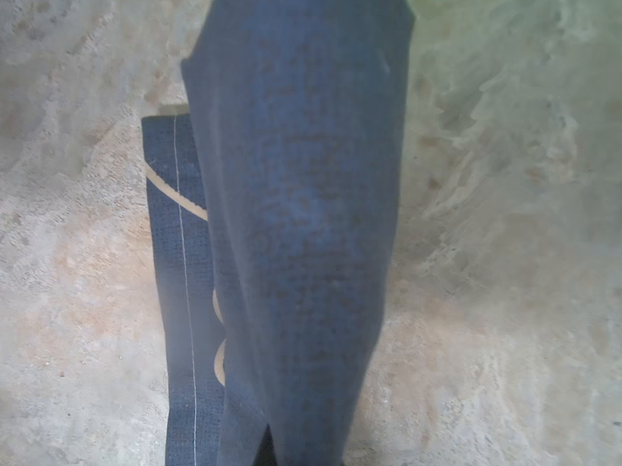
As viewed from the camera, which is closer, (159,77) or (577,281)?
(577,281)

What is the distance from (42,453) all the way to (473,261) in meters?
0.29

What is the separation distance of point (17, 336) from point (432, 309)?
0.26 m

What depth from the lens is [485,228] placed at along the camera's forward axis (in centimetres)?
13.9

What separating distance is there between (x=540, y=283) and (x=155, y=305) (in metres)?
0.20

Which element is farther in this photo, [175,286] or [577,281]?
[175,286]

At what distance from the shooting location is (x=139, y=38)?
15.9 cm

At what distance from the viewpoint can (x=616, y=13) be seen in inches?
4.98

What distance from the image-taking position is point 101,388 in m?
0.18

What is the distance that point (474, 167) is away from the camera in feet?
0.45

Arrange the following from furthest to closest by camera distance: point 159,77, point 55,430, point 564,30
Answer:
point 55,430 → point 159,77 → point 564,30

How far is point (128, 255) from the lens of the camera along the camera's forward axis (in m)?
0.17

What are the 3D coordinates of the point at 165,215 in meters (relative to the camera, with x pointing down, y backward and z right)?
(-0.008, -0.159, -0.079)

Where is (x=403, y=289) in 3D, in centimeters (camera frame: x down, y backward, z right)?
(2.6, -14.6, 4.4)

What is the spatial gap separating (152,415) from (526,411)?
20.3 cm

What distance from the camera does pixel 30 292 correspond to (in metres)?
0.18

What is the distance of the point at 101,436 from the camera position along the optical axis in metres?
0.18

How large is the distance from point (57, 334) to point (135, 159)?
12.0 centimetres

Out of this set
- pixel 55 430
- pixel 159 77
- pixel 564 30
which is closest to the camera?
pixel 564 30

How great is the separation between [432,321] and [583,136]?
0.313 ft

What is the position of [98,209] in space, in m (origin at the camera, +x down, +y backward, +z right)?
(-0.013, -0.170, -0.125)

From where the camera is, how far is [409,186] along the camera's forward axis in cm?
14.3

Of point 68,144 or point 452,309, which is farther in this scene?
point 68,144
